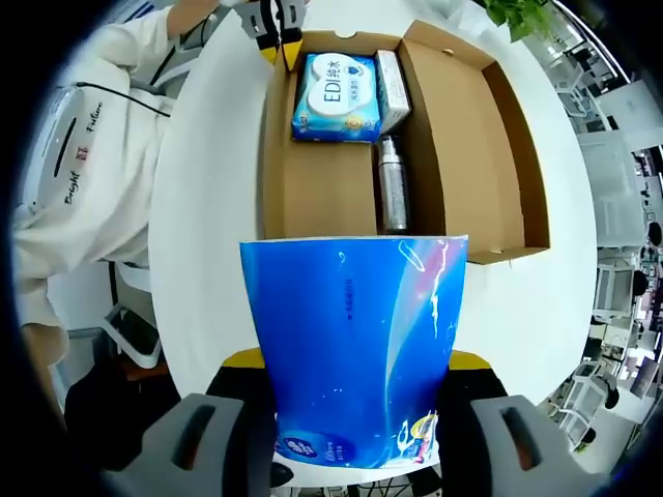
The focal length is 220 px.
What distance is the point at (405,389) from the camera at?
7.2 cm
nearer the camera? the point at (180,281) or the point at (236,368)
the point at (236,368)
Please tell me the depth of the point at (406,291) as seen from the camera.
7.5 cm
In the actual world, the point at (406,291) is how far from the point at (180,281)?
28.9 cm
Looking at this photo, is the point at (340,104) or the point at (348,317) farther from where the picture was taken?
the point at (340,104)
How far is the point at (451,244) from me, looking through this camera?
7.7 cm
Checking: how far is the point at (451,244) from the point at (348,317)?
4.7 cm
